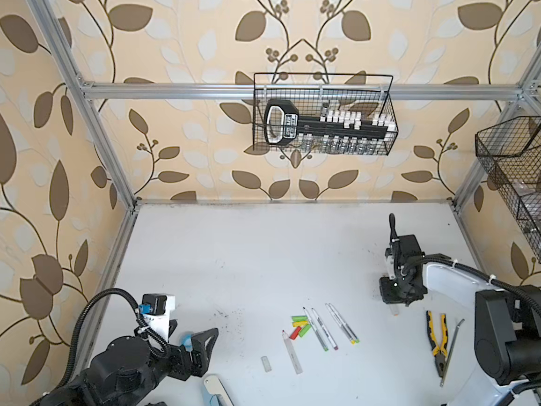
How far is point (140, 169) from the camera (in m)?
1.184
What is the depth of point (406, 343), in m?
0.910
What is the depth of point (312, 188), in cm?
123.5
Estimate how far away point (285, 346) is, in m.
0.909
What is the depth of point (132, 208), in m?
1.275
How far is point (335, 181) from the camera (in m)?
1.209
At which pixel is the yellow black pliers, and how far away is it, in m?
(441, 351), 0.867 m
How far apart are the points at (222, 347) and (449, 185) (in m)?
0.946
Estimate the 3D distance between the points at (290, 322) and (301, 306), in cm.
5.9
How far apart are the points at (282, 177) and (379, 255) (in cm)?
41.8
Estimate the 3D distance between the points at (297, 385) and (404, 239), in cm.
43.5
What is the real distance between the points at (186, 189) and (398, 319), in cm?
82.0
